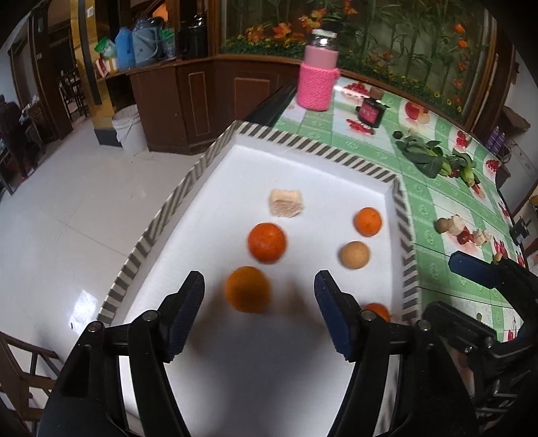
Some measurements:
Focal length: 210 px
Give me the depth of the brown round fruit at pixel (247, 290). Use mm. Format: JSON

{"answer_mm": 131}

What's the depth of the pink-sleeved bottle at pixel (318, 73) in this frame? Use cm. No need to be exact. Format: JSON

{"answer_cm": 32}

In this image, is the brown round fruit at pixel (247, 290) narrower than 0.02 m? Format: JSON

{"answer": false}

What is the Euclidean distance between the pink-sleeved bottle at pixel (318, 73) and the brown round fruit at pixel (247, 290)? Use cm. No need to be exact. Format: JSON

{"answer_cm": 41}

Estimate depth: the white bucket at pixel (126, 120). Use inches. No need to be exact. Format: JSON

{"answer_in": 50}

